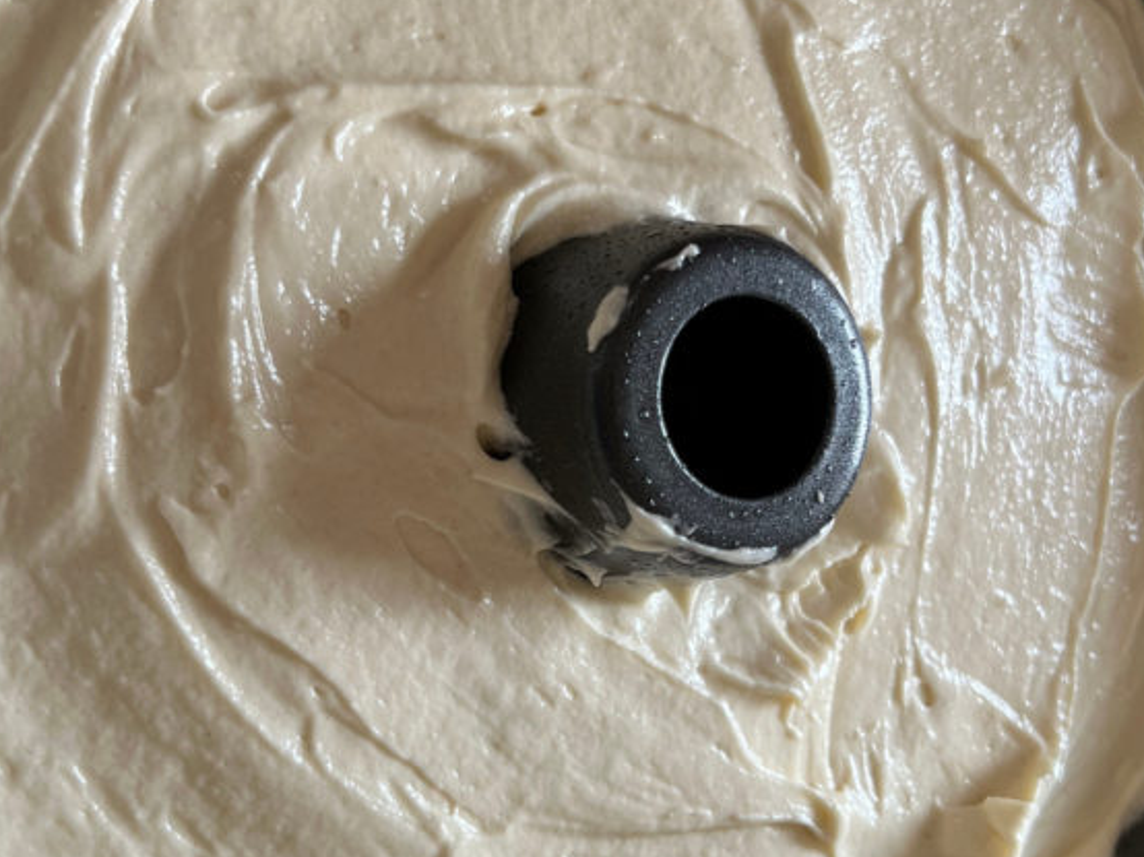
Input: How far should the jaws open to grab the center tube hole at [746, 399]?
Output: A gripper closing on the center tube hole at [746, 399] needs an opening of about 3.0 centimeters.
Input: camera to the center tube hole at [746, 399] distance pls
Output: From the viewpoint of this photo, the center tube hole at [746, 399] is 41.9 centimeters away.
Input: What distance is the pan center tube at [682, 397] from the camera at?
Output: The photo places the pan center tube at [682, 397] at a depth of 42.4 centimeters.
